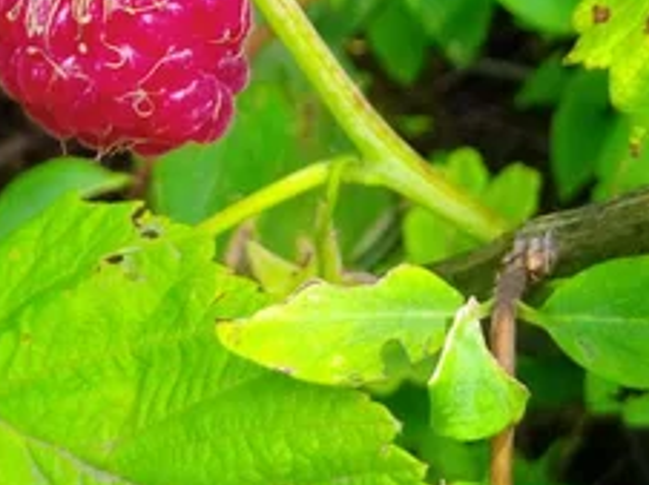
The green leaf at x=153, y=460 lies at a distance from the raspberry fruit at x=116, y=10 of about 0.030 meters.
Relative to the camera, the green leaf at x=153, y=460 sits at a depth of 0.160 meters.
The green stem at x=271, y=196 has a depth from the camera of 0.164 meters.
